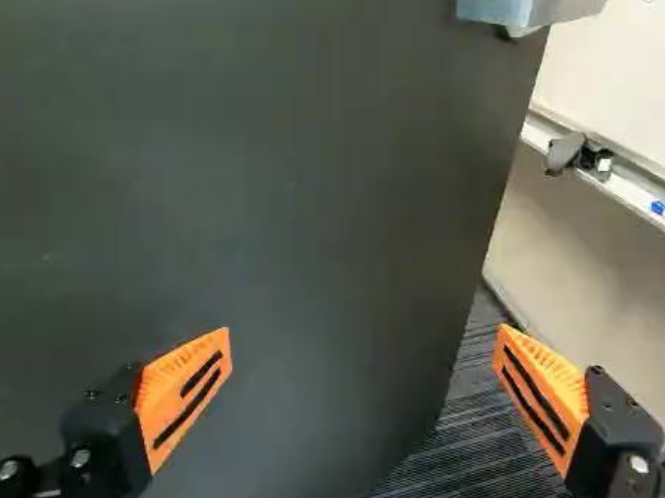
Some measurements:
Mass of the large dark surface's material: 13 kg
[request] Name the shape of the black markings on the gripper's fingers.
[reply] Long, thin strips
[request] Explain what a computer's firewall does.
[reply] A firewall monitors network traffic and blocks connections that its rules don't allow.
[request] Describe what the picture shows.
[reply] Two orange gripper fingers reach in from the bottom in front of a large dark surface, with a striped dark floor and a pale board with a ledge on the right.
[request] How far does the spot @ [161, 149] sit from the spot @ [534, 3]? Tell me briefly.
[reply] The distance is about 289 mm.
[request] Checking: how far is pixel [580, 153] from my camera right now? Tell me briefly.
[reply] Roughly 737 mm.
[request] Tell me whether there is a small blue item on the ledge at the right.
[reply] Yes, a small blue item is on the ledge at the right edge.
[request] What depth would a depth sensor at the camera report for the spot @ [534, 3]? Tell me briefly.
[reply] It's about 260 mm away.
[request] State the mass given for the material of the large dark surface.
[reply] The mass given is 13 kg.
